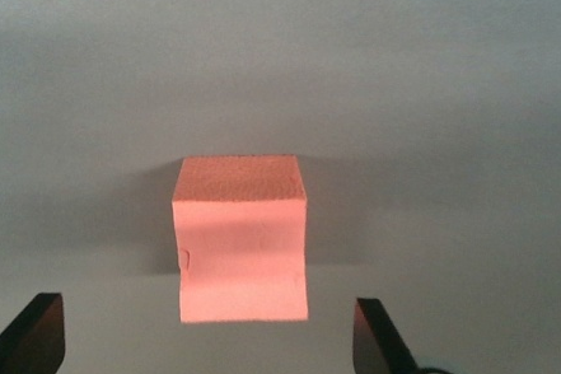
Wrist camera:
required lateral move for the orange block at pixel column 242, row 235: Right.
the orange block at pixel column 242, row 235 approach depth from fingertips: 5.2 cm.
